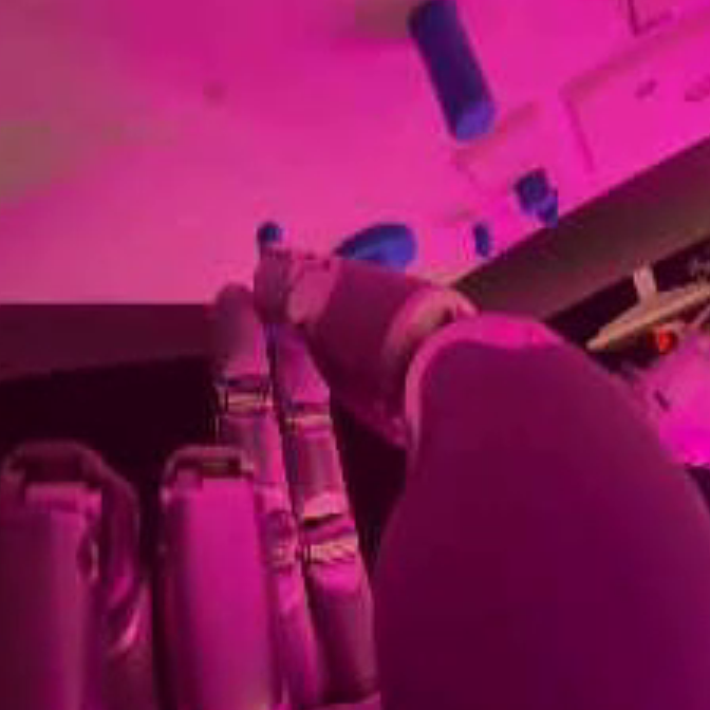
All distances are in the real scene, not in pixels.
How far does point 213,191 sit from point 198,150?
2.7 cm

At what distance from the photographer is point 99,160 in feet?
0.452

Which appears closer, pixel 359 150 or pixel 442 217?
pixel 359 150

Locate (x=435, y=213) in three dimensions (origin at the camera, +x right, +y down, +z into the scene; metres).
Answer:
(0.052, -0.075, 0.274)

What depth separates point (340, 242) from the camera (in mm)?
268

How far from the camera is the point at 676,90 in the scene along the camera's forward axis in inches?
7.69

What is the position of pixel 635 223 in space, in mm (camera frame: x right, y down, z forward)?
(321, -135, 431)

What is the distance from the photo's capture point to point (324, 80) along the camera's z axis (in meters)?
0.152

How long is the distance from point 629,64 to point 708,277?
1.626 metres

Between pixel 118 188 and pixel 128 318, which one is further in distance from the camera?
pixel 128 318

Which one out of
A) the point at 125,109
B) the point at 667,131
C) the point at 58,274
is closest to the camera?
the point at 125,109

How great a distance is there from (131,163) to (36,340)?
13.5cm

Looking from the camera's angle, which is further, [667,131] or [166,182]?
[667,131]

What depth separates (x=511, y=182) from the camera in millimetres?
261

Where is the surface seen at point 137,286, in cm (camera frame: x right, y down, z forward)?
(-11.7, -3.2, 21.8)

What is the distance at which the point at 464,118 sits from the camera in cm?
11.8

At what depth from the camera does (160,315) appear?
0.262 meters

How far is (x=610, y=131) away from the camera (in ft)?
0.757

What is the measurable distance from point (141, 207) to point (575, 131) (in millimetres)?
233

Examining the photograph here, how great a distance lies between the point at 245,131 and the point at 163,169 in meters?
0.034

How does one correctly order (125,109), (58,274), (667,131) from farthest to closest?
1. (667,131)
2. (58,274)
3. (125,109)

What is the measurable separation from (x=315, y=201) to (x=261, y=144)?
5.3 cm

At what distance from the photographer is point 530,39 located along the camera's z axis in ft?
0.518
